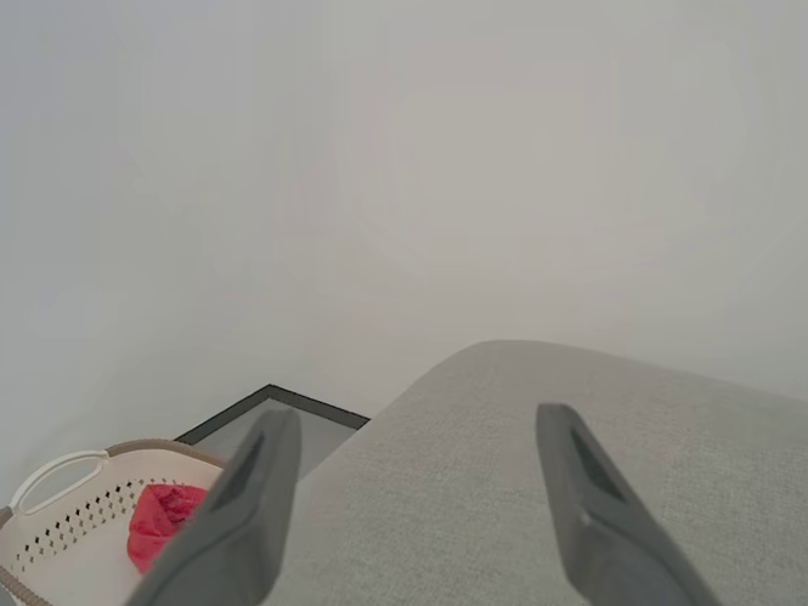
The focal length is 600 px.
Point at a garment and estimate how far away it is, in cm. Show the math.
Location: (167, 503)
Endpoints: (128, 554), (181, 484)
Span in pixels = √((181 - 128)² + (554 - 484)²) = 88 px
True span ≈ 9.1 cm
Distance from the camera = focal length × true span / span in pixels = 600 × 9.1 / 88 = 62.0 cm
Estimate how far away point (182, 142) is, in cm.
82.9
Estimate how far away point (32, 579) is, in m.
0.608
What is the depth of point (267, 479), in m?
0.082
